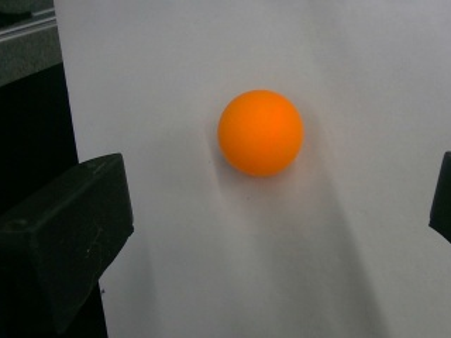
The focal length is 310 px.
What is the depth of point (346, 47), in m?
0.18
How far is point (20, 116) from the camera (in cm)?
29.7
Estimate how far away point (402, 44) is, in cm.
18.2
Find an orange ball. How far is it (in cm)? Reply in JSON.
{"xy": [260, 127], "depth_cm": 13.1}
